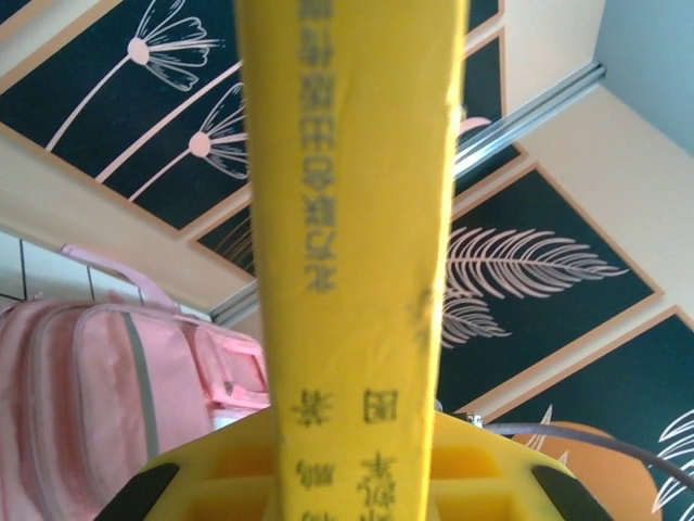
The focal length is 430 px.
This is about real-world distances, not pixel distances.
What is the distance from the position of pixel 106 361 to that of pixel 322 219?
431 mm

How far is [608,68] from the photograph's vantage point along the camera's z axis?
81.3 cm

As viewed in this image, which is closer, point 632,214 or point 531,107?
point 632,214

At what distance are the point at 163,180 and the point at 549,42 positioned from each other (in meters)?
0.689

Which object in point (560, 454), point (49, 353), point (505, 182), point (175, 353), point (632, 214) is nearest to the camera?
point (49, 353)

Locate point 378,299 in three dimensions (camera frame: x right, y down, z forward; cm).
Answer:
(0.4, 0.4, 4.7)

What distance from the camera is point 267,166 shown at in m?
0.043

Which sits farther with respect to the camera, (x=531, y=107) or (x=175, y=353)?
(x=531, y=107)

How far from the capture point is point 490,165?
87.1cm

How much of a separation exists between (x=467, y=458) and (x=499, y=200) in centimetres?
83.6

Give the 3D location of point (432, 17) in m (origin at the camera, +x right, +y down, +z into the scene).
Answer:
(0.008, -0.023, 0.039)

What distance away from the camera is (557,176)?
0.816 m

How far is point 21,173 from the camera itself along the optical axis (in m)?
0.508

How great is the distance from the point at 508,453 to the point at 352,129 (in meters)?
0.056

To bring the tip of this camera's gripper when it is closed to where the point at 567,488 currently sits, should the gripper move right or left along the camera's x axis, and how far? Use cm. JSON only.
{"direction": "right", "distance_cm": 2.9}

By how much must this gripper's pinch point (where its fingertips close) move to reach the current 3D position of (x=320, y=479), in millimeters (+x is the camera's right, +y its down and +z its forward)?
(-4, -9, -43)

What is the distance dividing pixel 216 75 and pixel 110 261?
0.350m

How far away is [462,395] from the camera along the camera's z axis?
75.1cm

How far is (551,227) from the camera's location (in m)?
0.790

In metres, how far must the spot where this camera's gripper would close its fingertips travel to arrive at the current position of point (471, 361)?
0.723

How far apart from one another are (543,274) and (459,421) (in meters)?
0.768

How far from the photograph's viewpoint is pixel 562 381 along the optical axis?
70.3 centimetres

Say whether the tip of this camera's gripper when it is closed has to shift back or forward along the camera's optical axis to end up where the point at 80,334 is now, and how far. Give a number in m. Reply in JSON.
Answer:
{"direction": "forward", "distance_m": 0.310}

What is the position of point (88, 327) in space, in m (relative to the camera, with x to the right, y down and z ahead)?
(-0.250, 0.063, 0.415)

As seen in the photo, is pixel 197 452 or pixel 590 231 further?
pixel 590 231

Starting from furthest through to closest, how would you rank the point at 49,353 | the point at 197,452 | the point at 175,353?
the point at 175,353 > the point at 49,353 > the point at 197,452

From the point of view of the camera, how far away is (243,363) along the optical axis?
62.3 centimetres
